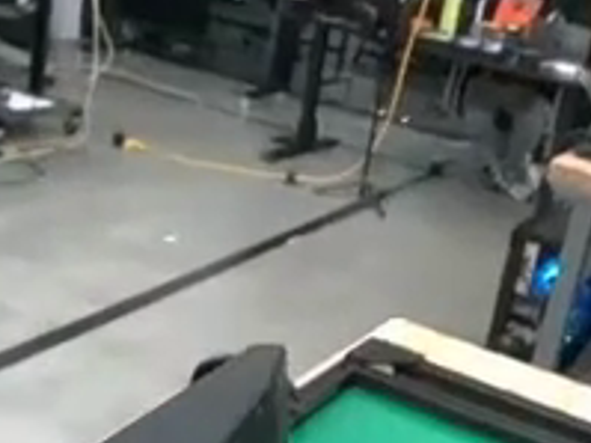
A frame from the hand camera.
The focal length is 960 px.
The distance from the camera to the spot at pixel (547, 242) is 8.8 ft.
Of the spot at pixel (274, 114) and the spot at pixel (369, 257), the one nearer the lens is the spot at pixel (369, 257).
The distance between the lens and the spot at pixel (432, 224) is 12.8 ft.
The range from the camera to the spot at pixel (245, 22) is 17.4 ft.
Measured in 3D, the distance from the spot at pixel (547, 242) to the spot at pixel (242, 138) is 7.4 ft.
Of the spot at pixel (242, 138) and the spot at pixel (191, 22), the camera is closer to the spot at pixel (242, 138).
